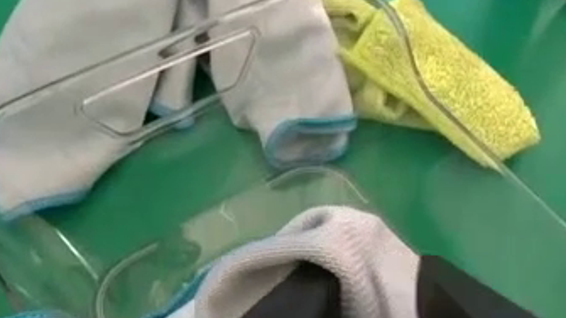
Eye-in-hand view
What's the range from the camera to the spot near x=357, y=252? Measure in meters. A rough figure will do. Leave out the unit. 0.10
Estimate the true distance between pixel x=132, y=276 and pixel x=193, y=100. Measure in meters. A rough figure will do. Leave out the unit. 0.11
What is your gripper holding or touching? grey knit fabric, likely a glove
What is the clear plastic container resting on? The clear plastic container is on a green surface.
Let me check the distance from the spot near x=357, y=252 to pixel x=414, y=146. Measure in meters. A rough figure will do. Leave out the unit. 0.23
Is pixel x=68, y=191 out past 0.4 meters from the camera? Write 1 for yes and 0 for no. 0
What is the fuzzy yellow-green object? a folded cloth
